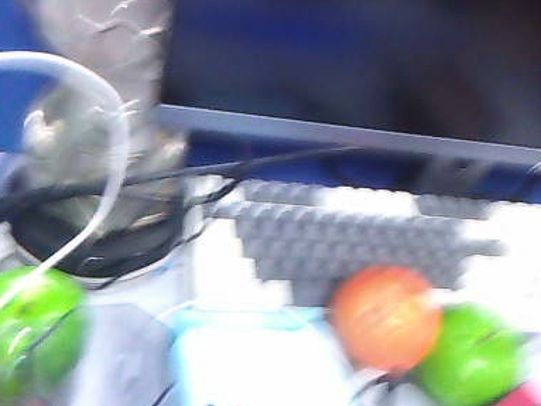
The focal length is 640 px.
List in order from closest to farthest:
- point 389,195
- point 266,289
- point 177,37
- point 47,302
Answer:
point 177,37
point 47,302
point 266,289
point 389,195

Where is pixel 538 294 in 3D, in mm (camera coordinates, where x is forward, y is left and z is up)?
(580, -241, -82)

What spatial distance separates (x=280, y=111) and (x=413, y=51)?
93mm

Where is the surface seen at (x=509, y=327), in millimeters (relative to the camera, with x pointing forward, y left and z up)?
(508, -187, -97)

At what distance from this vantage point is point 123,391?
461mm

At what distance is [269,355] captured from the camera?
1.509ft

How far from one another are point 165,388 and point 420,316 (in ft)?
0.61

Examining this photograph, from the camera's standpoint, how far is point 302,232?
557mm

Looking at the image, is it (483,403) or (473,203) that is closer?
(483,403)

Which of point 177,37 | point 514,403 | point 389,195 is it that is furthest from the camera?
point 389,195

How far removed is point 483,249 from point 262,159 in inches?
9.19

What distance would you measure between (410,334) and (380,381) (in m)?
0.06

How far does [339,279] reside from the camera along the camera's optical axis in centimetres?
53.4

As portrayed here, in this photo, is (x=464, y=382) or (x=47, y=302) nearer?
(x=47, y=302)

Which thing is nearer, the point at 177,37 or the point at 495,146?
the point at 177,37

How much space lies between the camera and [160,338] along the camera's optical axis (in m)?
0.48

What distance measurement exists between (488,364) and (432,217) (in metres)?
0.17

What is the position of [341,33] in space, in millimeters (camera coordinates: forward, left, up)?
(383, -43, 103)

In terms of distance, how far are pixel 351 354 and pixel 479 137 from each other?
18.3 cm

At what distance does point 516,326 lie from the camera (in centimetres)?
55.6

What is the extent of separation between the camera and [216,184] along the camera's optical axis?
57.0 centimetres

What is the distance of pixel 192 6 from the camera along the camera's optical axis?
35.9cm

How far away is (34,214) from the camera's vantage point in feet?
1.66
